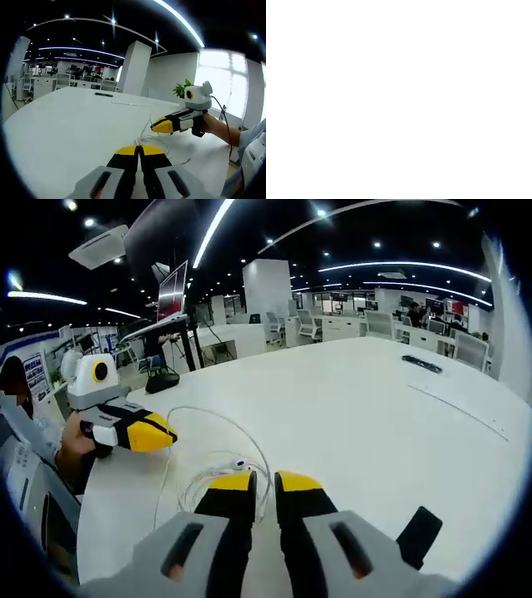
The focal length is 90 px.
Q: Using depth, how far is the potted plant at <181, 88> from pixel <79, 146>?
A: 1.050 metres
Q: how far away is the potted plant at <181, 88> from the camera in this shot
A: 0.919 metres
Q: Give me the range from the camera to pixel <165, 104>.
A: 1.016 metres
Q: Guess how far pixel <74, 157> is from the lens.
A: 0.086 metres
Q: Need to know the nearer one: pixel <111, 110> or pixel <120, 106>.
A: pixel <111, 110>
